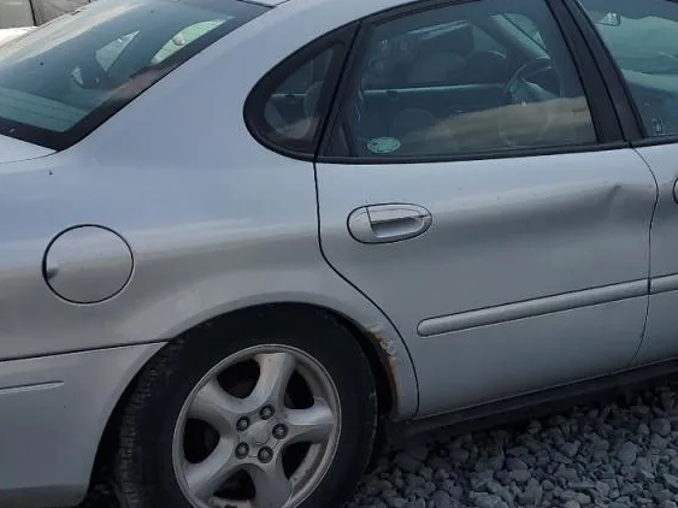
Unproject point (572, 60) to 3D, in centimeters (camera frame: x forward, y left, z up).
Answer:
(362, -68, 56)

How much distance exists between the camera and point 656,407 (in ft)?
13.9

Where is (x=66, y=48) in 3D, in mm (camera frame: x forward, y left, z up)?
(3626, 788, 595)

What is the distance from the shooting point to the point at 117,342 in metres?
2.85

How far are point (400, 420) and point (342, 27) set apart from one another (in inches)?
41.9

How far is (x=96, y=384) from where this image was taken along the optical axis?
286 cm

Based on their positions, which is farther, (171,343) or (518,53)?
(518,53)

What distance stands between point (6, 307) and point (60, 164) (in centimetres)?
39

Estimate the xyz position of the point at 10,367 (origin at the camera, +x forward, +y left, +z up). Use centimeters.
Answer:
(277, 73, -25)

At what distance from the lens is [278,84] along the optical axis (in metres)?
3.16

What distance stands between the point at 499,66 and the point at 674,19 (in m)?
0.75

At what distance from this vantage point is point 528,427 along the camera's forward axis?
4088mm

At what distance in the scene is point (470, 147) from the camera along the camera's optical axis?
3.37 metres

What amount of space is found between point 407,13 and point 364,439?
3.80 feet

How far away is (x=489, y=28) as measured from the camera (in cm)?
353

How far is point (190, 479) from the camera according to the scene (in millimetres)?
3046

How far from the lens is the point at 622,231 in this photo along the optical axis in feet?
11.6

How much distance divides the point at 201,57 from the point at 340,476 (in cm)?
114

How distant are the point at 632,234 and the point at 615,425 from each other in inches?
32.6

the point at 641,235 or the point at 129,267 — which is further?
the point at 641,235

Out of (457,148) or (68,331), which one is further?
(457,148)
